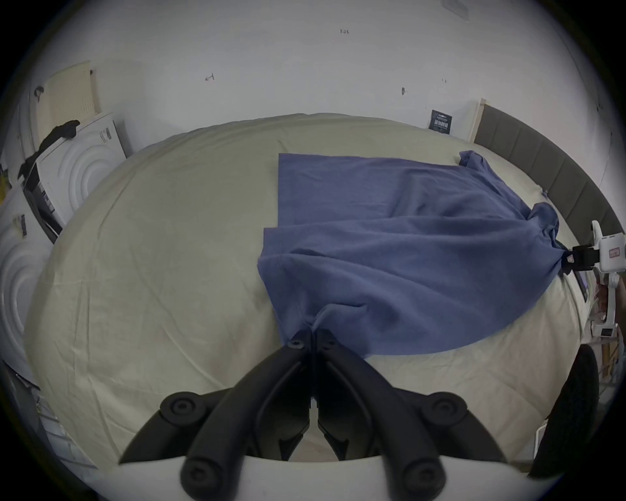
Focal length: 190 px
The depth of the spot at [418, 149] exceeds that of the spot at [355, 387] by 31 cm.
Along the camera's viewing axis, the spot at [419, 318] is 12 cm out.
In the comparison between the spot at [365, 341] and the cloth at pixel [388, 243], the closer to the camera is the spot at [365, 341].
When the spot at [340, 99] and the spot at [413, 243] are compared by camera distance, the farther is the spot at [340, 99].
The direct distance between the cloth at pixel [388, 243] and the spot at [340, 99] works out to 93 cm.
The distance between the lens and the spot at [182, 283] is 14 cm.
